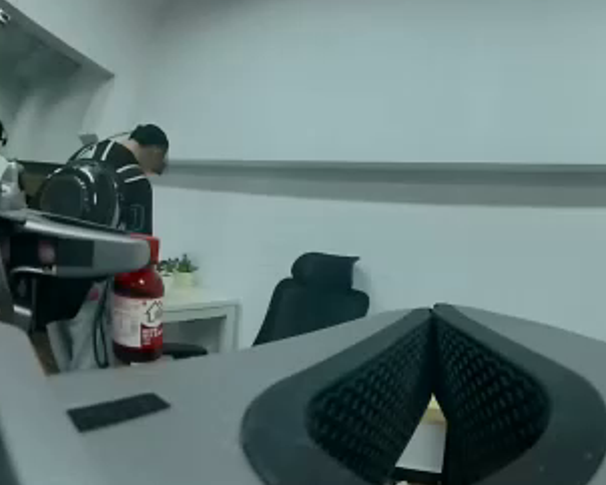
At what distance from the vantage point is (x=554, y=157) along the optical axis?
86.3 cm

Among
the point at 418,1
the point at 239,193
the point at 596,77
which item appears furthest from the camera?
the point at 239,193

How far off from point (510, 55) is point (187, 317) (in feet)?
6.322

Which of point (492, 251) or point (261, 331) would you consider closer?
point (492, 251)

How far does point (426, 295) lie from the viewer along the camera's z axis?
128.5cm

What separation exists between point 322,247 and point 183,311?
2.296ft

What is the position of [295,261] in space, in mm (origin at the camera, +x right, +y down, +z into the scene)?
(-34, 90, 1544)

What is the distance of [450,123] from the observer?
1108 mm

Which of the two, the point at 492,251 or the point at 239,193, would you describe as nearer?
the point at 492,251

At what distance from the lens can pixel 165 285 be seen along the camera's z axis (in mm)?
1804

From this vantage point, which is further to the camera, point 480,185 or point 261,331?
point 261,331

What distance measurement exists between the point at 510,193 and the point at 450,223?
309 millimetres

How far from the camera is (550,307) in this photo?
3.250 ft

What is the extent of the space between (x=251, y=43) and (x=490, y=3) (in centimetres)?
154.2

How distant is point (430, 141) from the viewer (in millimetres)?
1152

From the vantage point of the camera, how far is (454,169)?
1.180 metres

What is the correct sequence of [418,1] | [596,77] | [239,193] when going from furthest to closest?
[239,193] > [418,1] > [596,77]

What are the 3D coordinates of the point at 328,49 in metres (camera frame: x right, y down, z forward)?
(0.068, -1.060, 1.504)

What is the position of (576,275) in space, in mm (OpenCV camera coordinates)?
(1080, 215, 930)

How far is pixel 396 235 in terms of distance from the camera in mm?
1374

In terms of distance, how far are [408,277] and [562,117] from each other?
3.272ft

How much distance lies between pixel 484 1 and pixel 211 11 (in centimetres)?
218.1

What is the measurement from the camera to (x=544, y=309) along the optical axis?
100.4 centimetres
